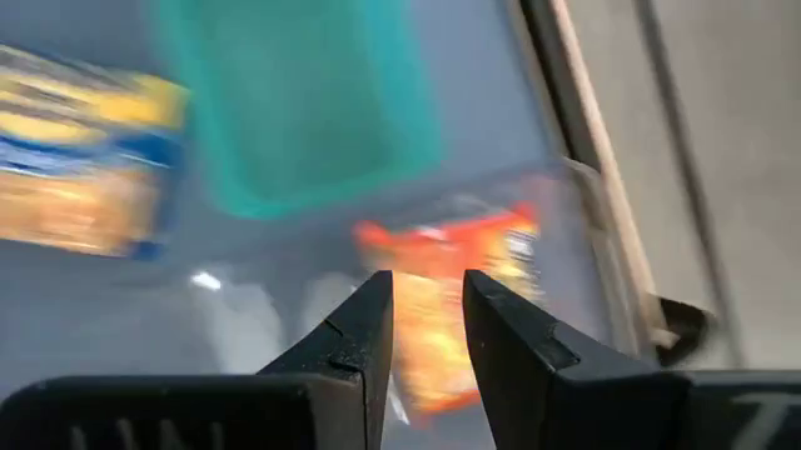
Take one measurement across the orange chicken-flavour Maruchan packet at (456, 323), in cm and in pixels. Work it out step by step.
Actual size ≈ 12.1 cm
Edge pixels: (446, 223), (465, 404)
Size in the image = sqrt((465 - 446)^2 + (404 - 223)^2) = 182 px
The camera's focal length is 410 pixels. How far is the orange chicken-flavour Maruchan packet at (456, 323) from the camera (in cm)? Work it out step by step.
Depth = focal length * actual size / size in the image = 410 * 12.1 / 182 = 27.3 cm
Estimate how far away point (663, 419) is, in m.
0.04
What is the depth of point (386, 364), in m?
0.08
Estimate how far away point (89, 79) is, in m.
0.22
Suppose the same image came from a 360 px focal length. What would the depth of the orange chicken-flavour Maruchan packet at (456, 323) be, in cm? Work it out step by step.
Depth = focal length * actual size / size in the image = 360 * 12.1 / 182 = 23.9 cm
